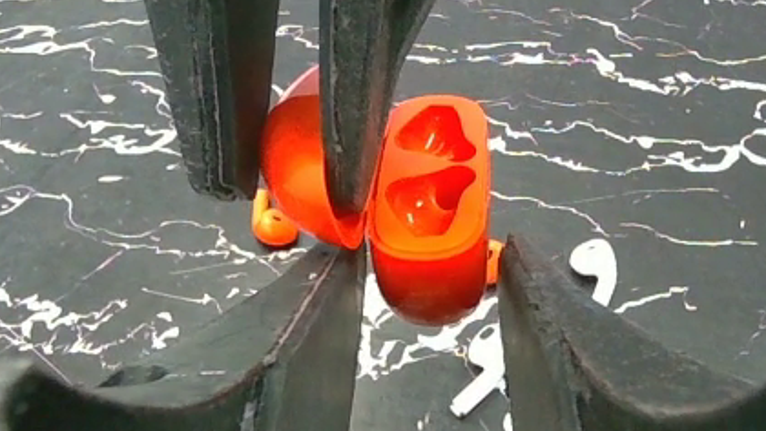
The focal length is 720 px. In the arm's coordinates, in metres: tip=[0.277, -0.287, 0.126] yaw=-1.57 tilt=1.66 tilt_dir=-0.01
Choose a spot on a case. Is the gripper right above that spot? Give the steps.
Case: at (431, 238)
Spot straight below the gripper: (428, 251)
Offset right in the picture ≈ 0.002 m
Offset up in the picture ≈ -0.017 m
Picture right, in the arm's axes = (cos(yaw), sin(yaw)) = (cos(-1.57), sin(-1.57)) = (0.001, -1.000)
Picture up, in the arm's axes = (-sin(yaw), cos(yaw)) = (1.000, 0.001)
Move = offset right * picture right + offset up * picture up = 0.002 * (0.001, -1.000) + (-0.017) * (1.000, 0.001) = (-0.017, -0.002) m
New position = tip + move = (0.277, -0.287) + (-0.017, -0.002) = (0.260, -0.289) m
Distance to move = sqrt((-0.017)^2 + (-0.002)^2) = 0.017 m
Lined up (within 0.02 m)? 0.017 < 0.02, so yes
